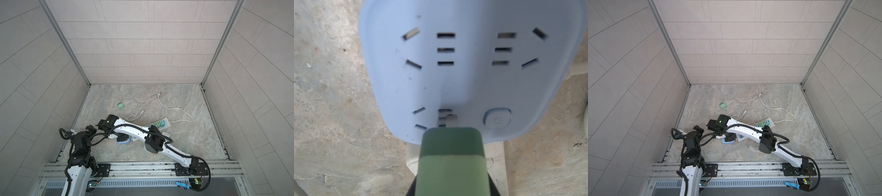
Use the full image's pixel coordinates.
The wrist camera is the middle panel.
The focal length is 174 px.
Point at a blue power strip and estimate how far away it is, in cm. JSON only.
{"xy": [472, 3], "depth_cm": 7.0}
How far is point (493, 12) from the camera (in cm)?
7.3
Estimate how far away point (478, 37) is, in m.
0.078
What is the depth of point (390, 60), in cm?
8.4
